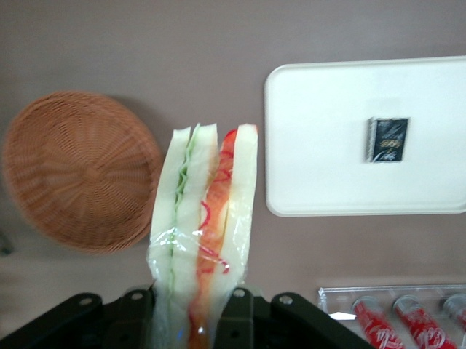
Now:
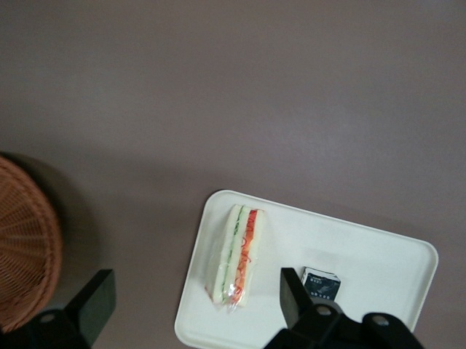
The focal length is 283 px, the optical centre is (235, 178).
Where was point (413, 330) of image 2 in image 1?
out of view
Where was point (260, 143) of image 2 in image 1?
[300, 11]
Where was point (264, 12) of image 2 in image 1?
out of view
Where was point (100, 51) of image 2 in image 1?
out of view
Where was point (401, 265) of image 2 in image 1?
out of view
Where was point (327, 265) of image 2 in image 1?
[392, 110]
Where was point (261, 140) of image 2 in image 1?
[301, 8]
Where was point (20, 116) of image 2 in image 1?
[88, 60]
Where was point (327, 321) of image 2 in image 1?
on the gripper
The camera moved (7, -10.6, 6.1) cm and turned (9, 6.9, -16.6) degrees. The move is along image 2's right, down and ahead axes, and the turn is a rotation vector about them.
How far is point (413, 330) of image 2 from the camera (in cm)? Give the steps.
Same point in image 1: out of view, so can't triangulate
Estimated depth ~ 46.0 cm
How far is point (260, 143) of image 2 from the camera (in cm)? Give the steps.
Same point in image 1: (300, 11)
Lens distortion: small
With the camera's turn undone = (300, 11) rotated by (-9, -6.9, 16.6) degrees = (297, 87)
Parallax in y = 87 - 143 = -56 px
Pixels from centre = 87 - 178 = -91 px
Depth = (focal length * move down - pixels from centre * move ahead) / parallax = (283 * (-10.6) - (-91) * 6.1) / (-56) = (-2999.8 - (-555.1)) / (-56) = -2444.7 / (-56) = 43.7 cm
